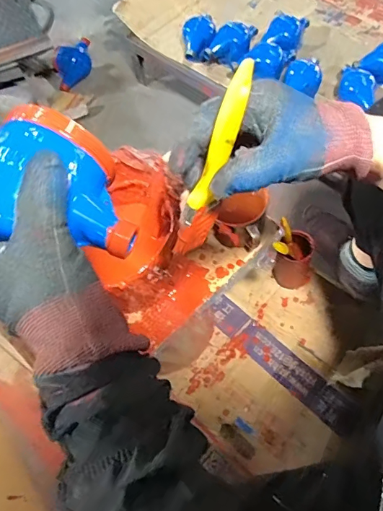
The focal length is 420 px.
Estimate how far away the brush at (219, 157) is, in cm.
30.3
